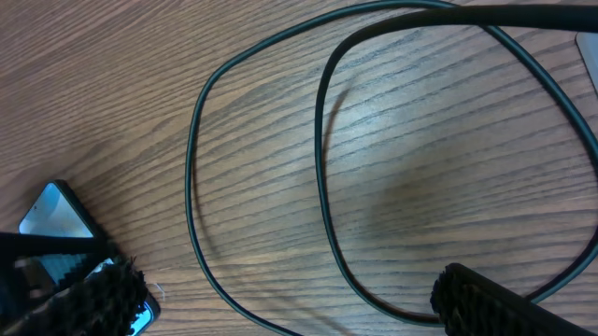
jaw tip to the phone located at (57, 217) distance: 0.28 meters
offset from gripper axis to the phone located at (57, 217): left by 0.22 meters, then down by 0.08 meters
